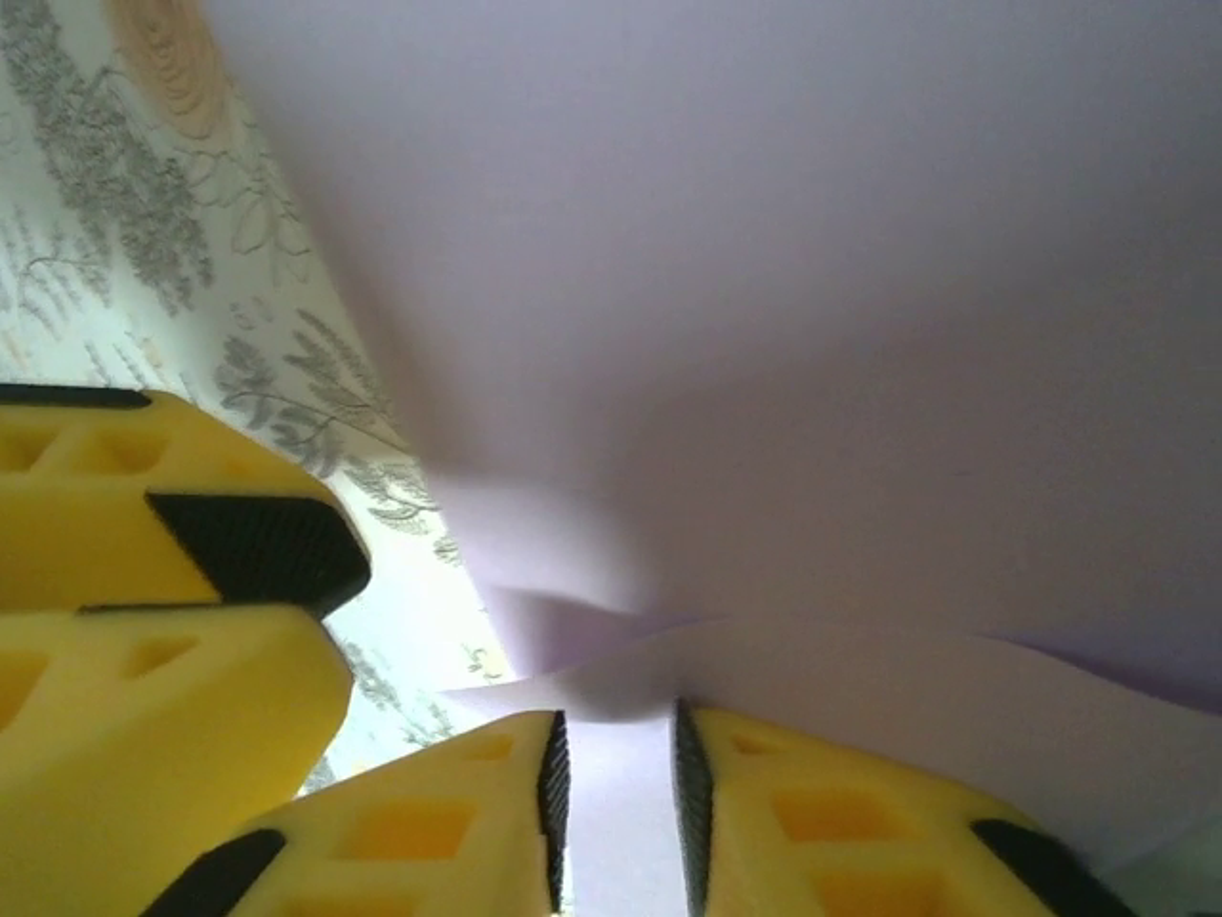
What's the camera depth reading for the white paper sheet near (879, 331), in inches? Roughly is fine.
approx. 2 in
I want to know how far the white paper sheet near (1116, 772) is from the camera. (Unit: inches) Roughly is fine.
approx. 2 in
